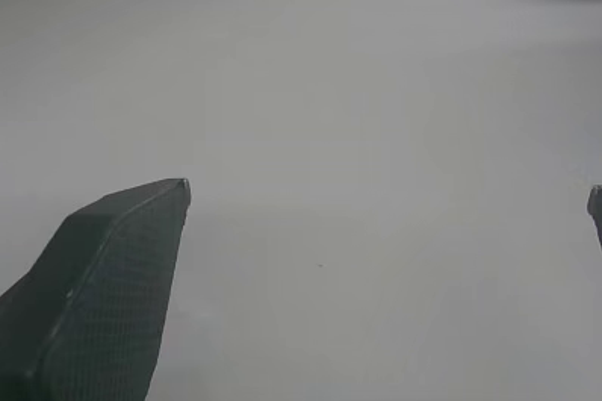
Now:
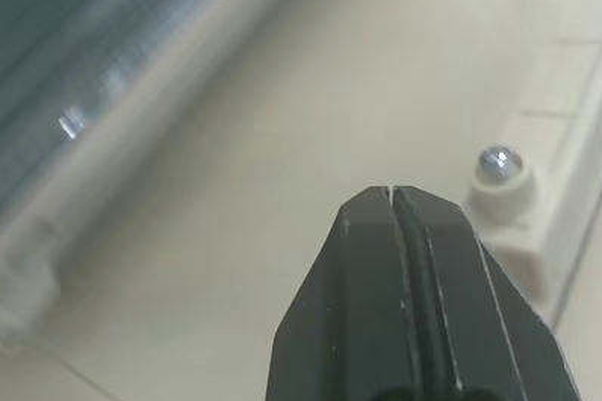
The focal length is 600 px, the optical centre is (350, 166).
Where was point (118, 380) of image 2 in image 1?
out of view
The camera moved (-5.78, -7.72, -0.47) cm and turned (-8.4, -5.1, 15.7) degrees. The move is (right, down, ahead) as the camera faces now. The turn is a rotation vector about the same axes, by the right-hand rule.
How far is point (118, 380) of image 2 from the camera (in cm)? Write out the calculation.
In image 1: out of view, so can't triangulate
Depth ≈ 17.1 cm
